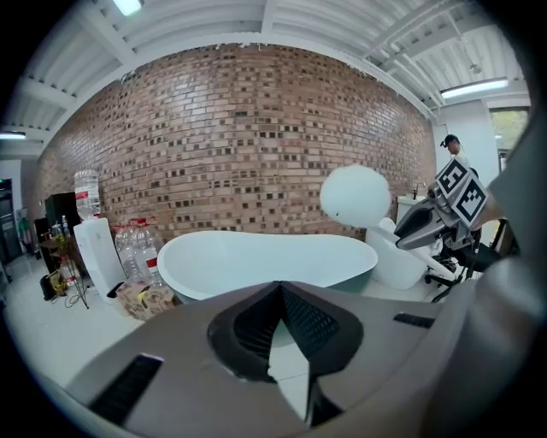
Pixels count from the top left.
From the viewpoint of this photo, the point at (274,150) is 96.4cm away.
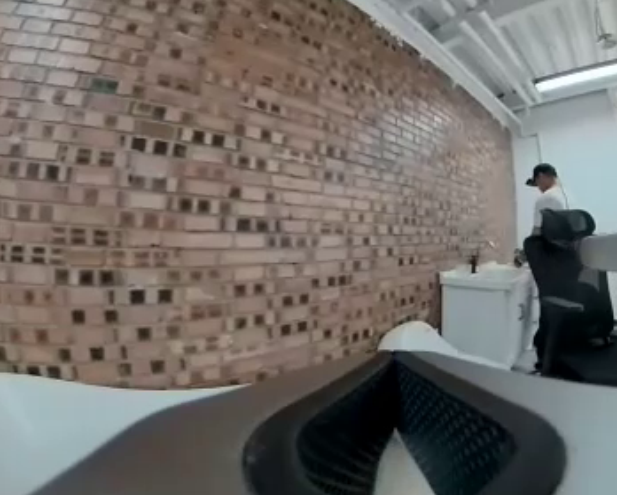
From the viewpoint of this photo, the point at (476,116) is 204.7cm away.
